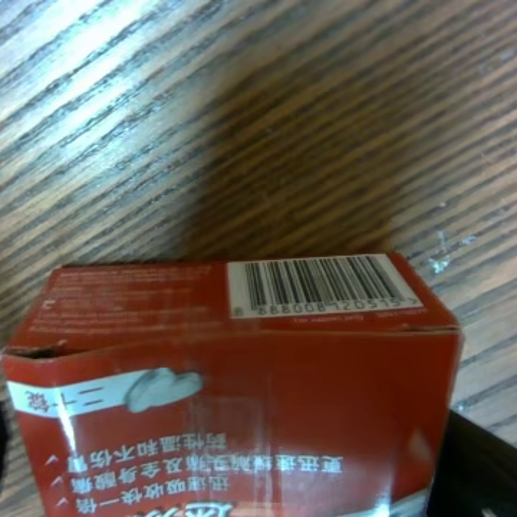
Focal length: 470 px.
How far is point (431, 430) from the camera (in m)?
0.071
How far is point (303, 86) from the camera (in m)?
0.085
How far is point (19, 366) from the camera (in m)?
0.068
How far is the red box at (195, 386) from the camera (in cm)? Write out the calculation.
Real size ≈ 6.6 cm
Opposite edges: (9, 388), (451, 384)
Size in the image = √((451 − 9)² + (388 − 384)²) = 442 px
Distance from the camera = focal length × real size / size in the image = 470 × 6.6 / 442 = 7.0 cm
